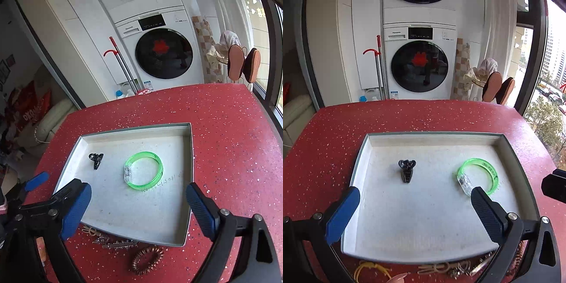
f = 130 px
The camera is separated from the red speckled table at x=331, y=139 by twenty-eight centimetres.
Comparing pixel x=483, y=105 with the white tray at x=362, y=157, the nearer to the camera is the white tray at x=362, y=157.
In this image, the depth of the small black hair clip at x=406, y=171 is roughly twenty-one centimetres.
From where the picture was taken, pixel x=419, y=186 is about twenty-one centimetres away.
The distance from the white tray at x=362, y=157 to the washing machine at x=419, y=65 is one hundred seven centimetres.
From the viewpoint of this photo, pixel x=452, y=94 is one hundred thirty-three centimetres away.
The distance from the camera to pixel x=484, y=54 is ninety-two centimetres.
